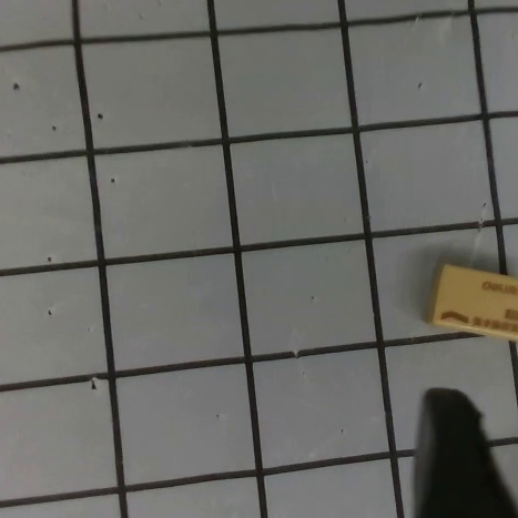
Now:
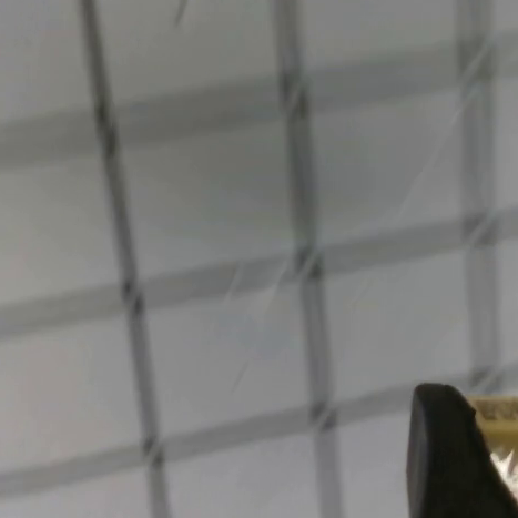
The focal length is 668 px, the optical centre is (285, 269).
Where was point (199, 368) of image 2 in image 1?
[378, 94]
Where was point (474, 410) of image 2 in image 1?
on the gripper
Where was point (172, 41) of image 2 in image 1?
out of view
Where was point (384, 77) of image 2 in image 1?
out of view
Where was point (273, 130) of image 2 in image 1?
out of view
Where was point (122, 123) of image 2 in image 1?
out of view
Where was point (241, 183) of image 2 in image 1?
out of view
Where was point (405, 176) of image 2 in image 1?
out of view
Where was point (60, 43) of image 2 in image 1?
out of view
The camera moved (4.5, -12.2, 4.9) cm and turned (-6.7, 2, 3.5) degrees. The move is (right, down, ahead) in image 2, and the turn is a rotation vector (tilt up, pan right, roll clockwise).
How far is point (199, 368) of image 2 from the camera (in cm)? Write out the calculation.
Match in image 1: (378, 94)
Lens distortion: small
With the camera's turn undone = (378, 94) rotated by (6.7, -2, -3.5) degrees = (344, 4)
Disparity in y = 4 - 368 = -364 px
Pixels from centre = 4 - 269 = -265 px
Depth = (focal length × move down - pixels from centre × move ahead) / disparity = (668 × (-12.2) - (-265) × 4.9) / (-364) = (-8149.6 - (-1298.5)) / (-364) = -6851.1 / (-364) = 18.8 cm
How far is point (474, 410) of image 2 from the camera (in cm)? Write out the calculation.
Match in image 1: it moves with the camera, so can't triangulate
Depth by eye ≈ 10.2 cm
